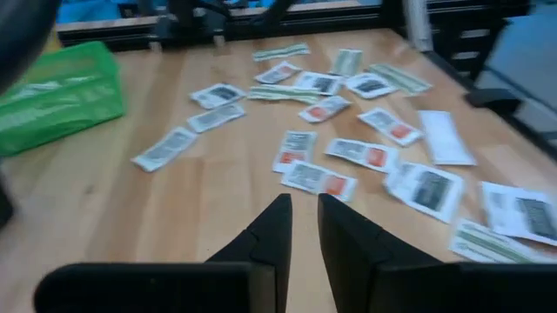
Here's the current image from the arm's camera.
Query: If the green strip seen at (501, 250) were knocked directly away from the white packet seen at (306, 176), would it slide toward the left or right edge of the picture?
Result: Right.
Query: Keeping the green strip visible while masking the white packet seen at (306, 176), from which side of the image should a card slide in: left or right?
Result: Left.
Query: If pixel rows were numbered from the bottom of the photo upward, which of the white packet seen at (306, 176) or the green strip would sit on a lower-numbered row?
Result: The green strip.
